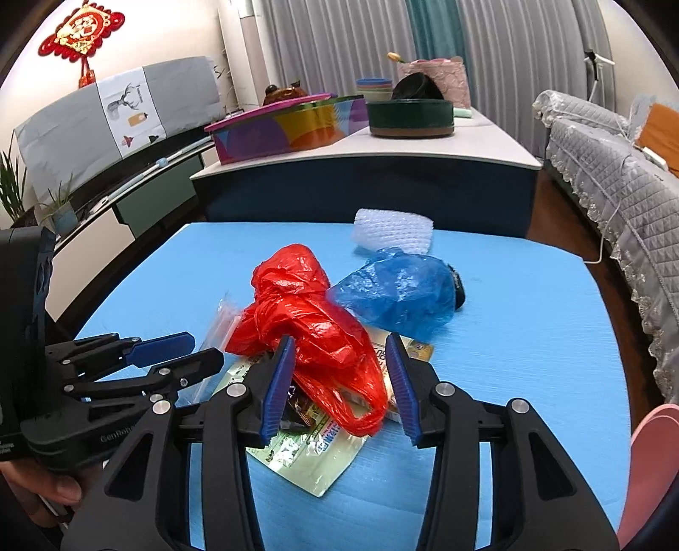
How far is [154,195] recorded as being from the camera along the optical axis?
1.040 m

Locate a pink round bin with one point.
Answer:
[654,466]

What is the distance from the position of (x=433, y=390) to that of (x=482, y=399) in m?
0.111

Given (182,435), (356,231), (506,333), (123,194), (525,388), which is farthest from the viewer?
(123,194)

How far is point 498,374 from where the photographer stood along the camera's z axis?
0.159 meters

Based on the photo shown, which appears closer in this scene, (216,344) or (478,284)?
(216,344)

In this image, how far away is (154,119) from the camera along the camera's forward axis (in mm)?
984

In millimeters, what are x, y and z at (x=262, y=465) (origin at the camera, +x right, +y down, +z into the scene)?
(-53, 128, 139)

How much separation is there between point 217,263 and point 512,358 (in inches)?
14.44

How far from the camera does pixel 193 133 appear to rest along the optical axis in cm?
127.4

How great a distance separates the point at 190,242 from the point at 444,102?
0.487 metres

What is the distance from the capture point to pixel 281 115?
0.331m

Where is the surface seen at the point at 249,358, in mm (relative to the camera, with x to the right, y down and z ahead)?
(-72, 65, 194)

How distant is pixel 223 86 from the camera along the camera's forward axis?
145.6cm

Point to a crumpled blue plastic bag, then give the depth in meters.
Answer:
(399, 292), 0.134 meters

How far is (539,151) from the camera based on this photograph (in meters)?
1.420

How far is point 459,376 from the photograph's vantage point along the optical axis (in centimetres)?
16.8

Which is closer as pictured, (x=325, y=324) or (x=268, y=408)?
(x=268, y=408)
